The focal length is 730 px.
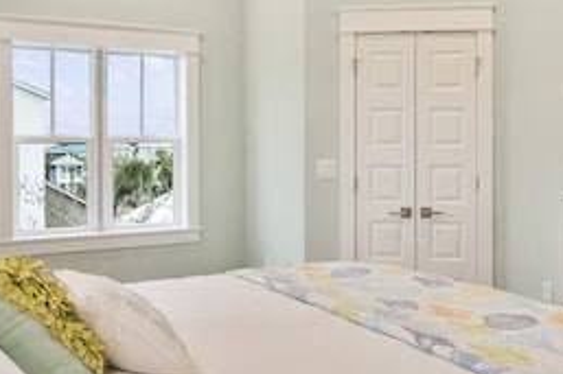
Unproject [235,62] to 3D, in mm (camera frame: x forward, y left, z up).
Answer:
(5286, 316, 899)

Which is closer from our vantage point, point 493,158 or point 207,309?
point 207,309

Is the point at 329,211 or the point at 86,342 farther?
the point at 329,211

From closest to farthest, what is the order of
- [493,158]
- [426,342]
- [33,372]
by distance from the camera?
[33,372] → [426,342] → [493,158]

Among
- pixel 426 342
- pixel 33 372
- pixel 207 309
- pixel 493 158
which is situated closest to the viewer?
pixel 33 372

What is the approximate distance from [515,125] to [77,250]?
283 cm

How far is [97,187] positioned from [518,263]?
9.00 ft

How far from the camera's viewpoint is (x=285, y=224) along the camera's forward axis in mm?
4837

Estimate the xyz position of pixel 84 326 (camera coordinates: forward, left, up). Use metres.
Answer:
(1.79, 0.45, -0.32)

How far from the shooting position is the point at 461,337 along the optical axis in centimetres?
193

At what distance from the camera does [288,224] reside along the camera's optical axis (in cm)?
481

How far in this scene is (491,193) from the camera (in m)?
4.30

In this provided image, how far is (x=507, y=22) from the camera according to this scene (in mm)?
4219

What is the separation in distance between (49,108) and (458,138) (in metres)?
2.60

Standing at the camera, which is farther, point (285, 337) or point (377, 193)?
point (377, 193)

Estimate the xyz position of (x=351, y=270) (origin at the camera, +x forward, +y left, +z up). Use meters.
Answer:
(2.89, -0.28, -0.32)

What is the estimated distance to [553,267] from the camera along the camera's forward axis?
13.2ft

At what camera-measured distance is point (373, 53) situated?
175 inches

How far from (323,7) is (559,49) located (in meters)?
1.46

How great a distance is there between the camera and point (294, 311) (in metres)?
2.37

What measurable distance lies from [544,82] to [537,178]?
0.55 meters

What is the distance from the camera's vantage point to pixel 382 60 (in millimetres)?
4441

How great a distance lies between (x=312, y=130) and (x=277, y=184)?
530mm
